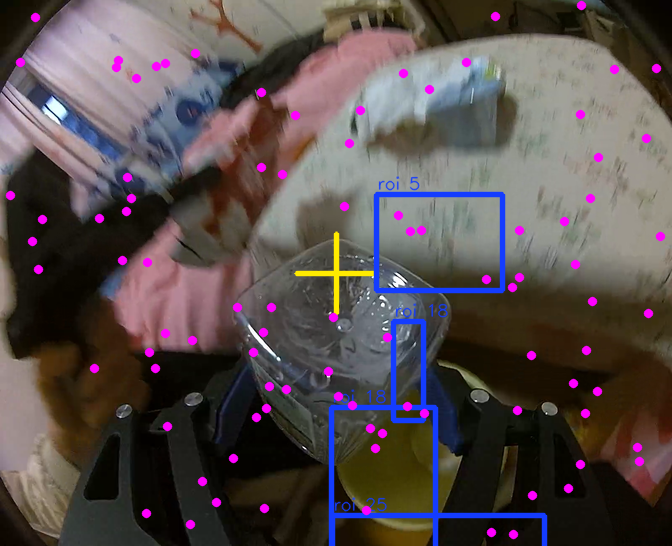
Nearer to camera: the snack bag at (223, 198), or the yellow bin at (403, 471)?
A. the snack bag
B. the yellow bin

A

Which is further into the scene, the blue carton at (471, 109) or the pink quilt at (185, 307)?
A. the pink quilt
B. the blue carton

A

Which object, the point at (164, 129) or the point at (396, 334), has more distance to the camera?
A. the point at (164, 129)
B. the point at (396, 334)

A

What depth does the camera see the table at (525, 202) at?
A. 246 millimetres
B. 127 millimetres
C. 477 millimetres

B

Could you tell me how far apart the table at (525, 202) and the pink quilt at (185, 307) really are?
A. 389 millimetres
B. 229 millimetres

A

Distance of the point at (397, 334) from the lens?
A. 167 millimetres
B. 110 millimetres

B

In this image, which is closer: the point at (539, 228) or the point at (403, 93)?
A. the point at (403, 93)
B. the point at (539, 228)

B

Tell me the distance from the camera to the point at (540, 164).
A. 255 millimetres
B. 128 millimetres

B

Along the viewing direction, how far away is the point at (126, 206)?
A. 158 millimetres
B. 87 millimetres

B

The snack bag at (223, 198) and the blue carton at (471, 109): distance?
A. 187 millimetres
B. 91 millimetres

A

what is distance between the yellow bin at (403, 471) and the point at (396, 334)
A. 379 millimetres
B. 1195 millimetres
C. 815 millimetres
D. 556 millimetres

A

